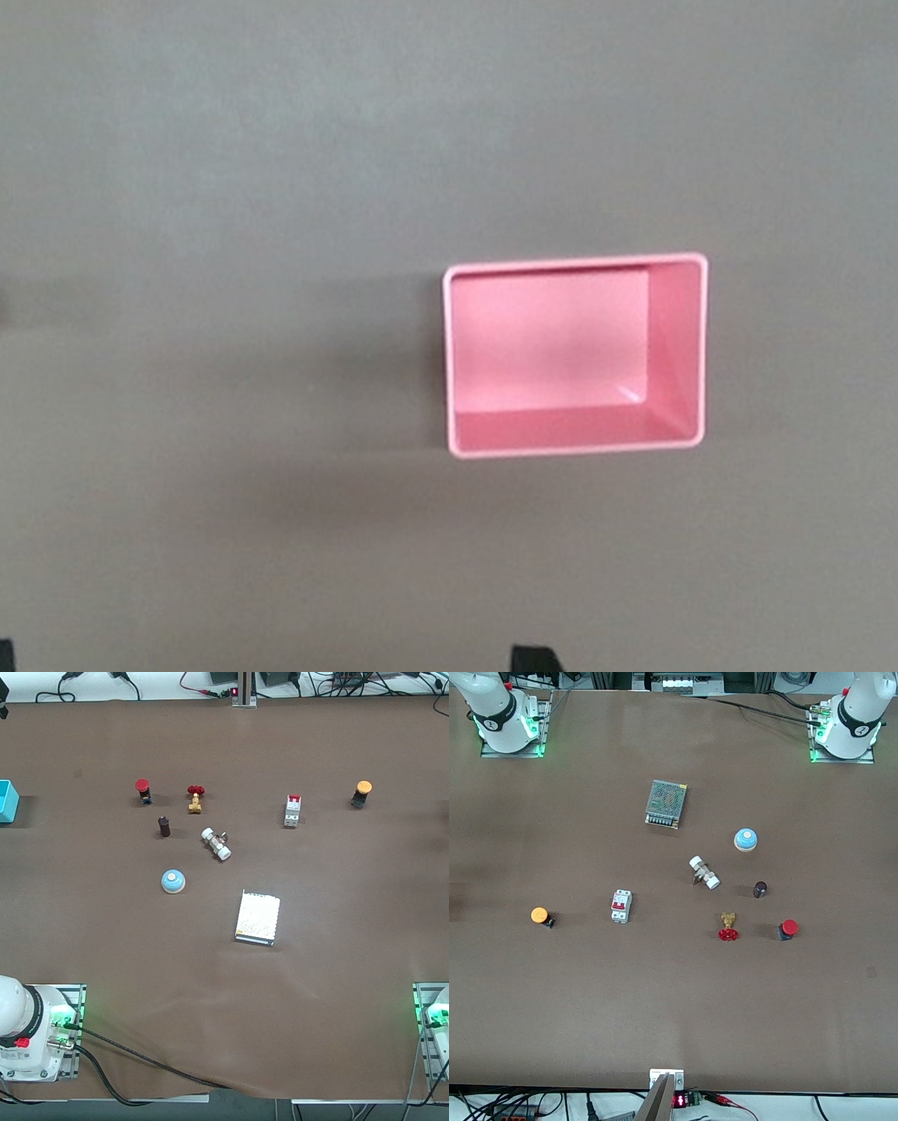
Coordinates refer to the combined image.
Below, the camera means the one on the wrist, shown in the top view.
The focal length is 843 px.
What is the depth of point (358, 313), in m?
0.535
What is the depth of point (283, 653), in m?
0.576
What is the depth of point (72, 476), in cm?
55.7
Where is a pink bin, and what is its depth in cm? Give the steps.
Pixel: (573, 358)
Opposite edges: (446, 362), (704, 350)
Span in pixels = √((704 − 446)² + (362 − 350)²) = 258 px
Real span ≈ 15.2 cm
Depth = focal length × real span ÷ span in pixels = 843 × 15.2 ÷ 258 = 49.7 cm
